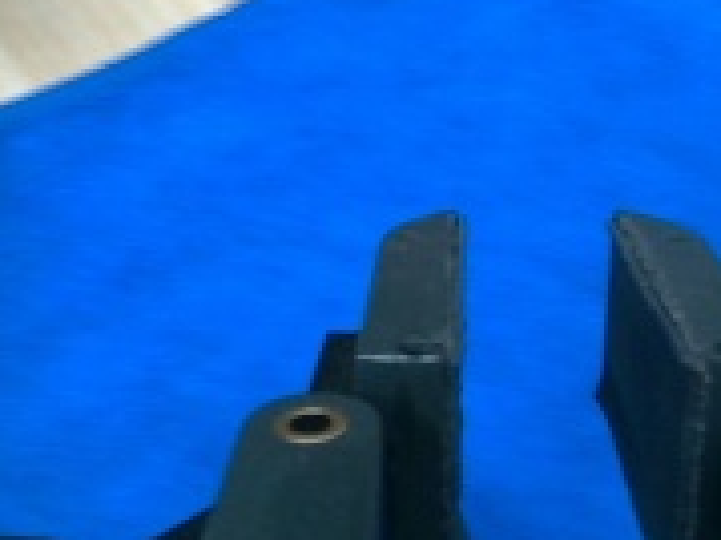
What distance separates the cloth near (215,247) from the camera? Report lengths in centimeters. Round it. Close to 20 cm.
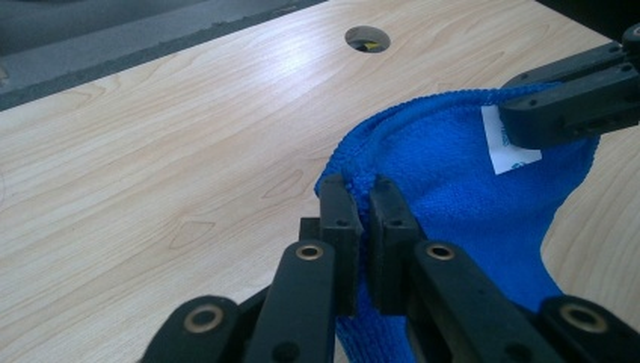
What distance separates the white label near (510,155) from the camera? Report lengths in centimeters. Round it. Close to 13 cm.
